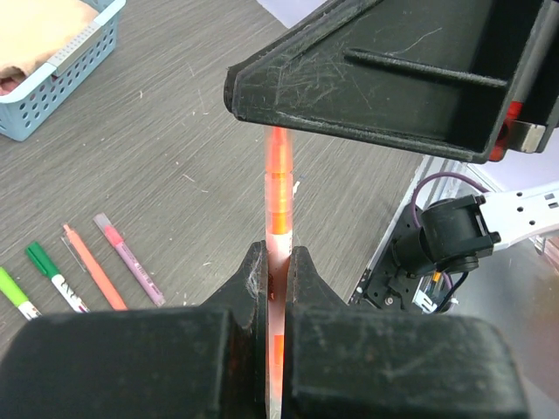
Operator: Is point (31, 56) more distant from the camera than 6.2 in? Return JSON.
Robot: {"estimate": true}
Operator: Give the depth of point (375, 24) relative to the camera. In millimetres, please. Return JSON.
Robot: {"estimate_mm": 98}
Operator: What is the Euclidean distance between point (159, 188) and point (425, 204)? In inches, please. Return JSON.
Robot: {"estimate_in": 17.3}
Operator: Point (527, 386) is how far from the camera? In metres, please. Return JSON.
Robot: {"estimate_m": 0.522}
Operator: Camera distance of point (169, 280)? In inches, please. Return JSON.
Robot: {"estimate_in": 14.9}
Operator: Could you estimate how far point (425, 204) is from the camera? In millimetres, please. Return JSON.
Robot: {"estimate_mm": 594}
